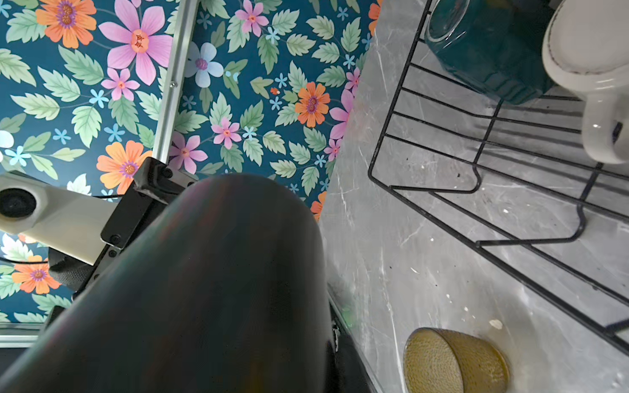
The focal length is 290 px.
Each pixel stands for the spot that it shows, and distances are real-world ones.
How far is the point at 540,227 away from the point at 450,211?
0.352 ft

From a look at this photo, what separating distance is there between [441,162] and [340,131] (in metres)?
0.41

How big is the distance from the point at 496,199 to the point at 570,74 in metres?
0.17

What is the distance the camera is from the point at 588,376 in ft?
0.73

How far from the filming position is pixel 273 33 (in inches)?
25.65

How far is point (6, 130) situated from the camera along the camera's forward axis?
56.3 centimetres

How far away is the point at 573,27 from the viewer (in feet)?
0.57

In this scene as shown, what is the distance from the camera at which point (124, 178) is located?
2.138 feet

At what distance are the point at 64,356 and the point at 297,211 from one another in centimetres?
7.1

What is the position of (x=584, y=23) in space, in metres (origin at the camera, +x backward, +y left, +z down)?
(-0.168, -0.168, -0.101)

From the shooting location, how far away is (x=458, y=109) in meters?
0.37

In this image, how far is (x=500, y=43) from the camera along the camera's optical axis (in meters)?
0.22

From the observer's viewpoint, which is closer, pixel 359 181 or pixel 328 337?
pixel 328 337

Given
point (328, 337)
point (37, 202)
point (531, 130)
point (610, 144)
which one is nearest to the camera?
point (328, 337)

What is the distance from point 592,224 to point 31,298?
98.8cm

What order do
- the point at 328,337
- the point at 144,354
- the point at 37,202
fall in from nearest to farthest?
the point at 144,354
the point at 328,337
the point at 37,202

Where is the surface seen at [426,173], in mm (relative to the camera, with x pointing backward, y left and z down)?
(-418, -167, -32)

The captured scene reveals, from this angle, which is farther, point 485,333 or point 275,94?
point 275,94

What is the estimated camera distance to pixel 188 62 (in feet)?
2.03

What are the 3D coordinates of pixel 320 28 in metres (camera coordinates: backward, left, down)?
(-0.678, -0.017, -0.382)

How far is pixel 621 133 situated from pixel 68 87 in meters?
0.81

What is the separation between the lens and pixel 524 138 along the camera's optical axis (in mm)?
293

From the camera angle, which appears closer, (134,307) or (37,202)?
(134,307)
